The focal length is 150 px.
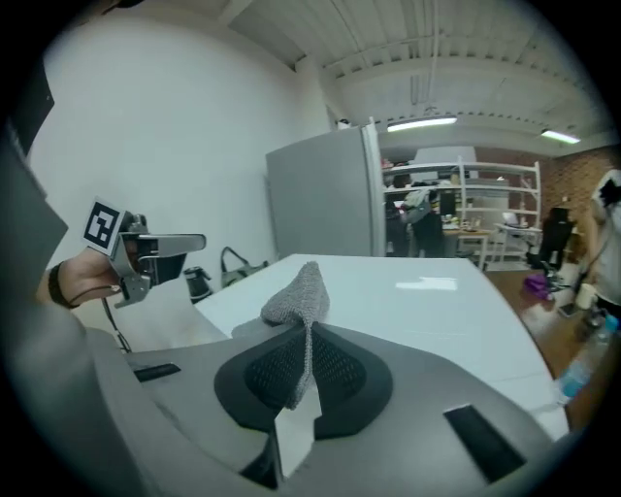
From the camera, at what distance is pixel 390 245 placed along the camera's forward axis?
1959mm

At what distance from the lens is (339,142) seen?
570 mm

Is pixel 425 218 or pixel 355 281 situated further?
pixel 425 218

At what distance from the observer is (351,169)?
0.584m

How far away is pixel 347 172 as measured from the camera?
59.5 centimetres

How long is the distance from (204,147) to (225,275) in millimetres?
665

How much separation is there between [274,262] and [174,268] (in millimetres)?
835

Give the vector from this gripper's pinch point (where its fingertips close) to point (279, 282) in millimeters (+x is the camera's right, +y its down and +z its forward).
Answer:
(-51, 15, 171)

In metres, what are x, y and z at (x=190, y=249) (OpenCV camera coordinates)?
(-0.175, 0.003, 0.181)

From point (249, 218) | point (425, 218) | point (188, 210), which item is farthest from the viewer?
point (425, 218)

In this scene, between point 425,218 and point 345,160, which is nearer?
point 345,160

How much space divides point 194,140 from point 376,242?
1.009 metres

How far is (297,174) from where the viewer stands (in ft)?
2.264

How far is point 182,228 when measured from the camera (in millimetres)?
530

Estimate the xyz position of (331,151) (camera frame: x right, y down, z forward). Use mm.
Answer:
(99, -441, 596)

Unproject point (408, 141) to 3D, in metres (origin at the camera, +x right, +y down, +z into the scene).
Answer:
(2.310, -2.518, 2.603)

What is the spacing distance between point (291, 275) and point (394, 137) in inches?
161.85

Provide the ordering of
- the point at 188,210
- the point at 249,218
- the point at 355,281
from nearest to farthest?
the point at 355,281, the point at 188,210, the point at 249,218

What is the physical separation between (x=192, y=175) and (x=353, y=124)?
136.54 inches

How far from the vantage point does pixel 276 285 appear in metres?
0.266

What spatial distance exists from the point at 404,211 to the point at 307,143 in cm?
116.0

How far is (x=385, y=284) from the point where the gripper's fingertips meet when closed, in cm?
16.6

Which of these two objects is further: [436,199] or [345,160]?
[436,199]

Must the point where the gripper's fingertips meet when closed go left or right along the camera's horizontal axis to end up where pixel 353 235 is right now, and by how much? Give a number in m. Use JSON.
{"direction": "right", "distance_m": 0.211}

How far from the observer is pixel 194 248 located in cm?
18.6

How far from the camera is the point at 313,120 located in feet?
3.859
